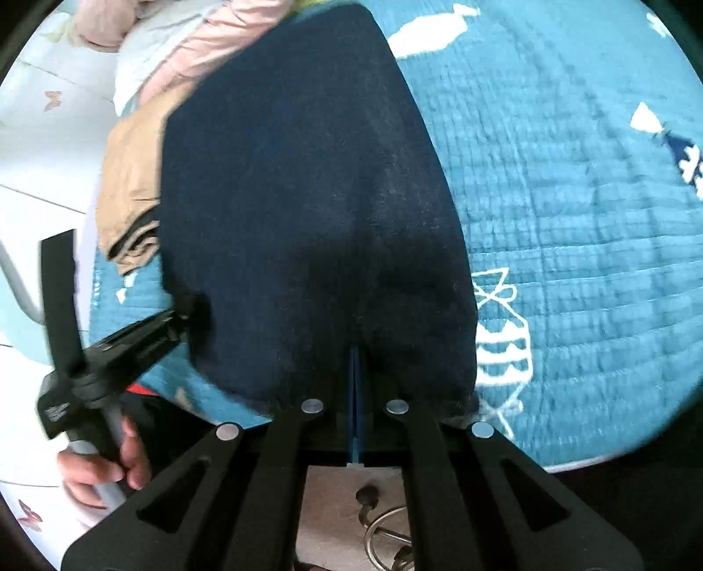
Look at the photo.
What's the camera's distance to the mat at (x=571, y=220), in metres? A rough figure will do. 0.09
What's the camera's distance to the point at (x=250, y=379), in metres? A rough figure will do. 0.16
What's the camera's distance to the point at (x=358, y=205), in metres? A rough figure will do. 0.13
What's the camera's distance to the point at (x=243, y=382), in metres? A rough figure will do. 0.16
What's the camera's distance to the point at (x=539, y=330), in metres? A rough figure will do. 0.09
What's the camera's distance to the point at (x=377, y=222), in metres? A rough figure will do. 0.12
